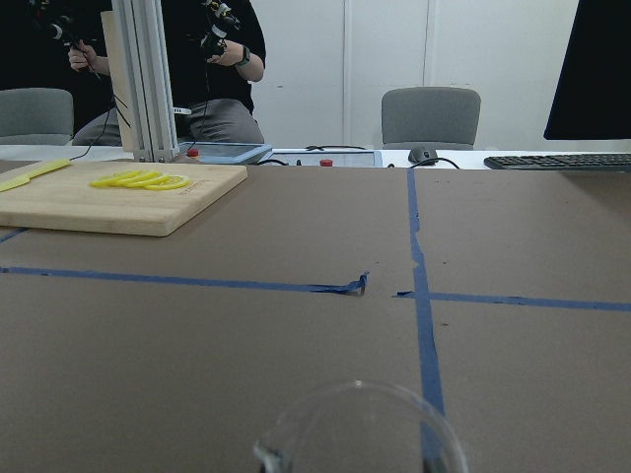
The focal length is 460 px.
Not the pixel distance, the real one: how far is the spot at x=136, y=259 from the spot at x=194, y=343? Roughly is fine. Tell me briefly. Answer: Estimated: 0.15 m.
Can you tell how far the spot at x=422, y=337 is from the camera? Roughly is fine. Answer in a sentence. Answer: I'd say 0.28 m.
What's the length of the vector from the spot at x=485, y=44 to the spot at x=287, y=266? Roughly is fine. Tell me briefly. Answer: Just about 2.37 m.
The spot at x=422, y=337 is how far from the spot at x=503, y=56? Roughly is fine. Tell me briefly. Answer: About 2.45 m.
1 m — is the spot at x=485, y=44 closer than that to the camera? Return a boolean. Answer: false
